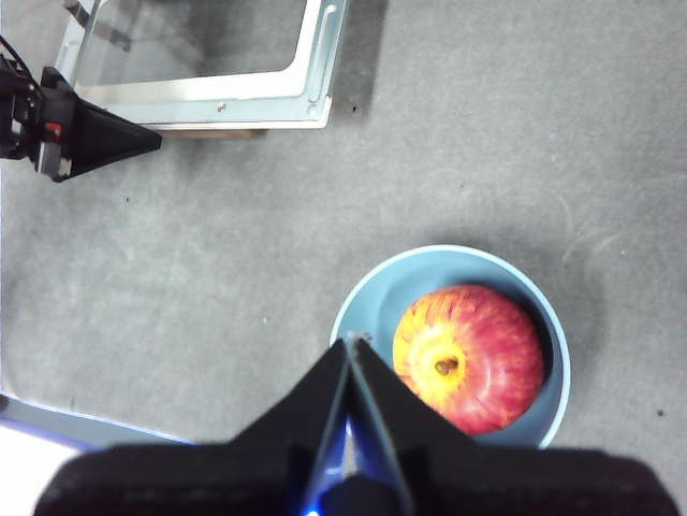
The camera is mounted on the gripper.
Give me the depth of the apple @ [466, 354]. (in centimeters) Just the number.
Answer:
22.6
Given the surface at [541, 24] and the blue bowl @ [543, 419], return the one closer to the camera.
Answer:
blue bowl @ [543, 419]
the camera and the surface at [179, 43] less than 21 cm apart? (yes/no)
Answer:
No
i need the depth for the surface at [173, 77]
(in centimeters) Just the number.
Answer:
43.8
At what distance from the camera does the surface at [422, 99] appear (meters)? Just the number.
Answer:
0.341
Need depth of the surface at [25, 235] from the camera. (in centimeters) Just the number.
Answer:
46.9
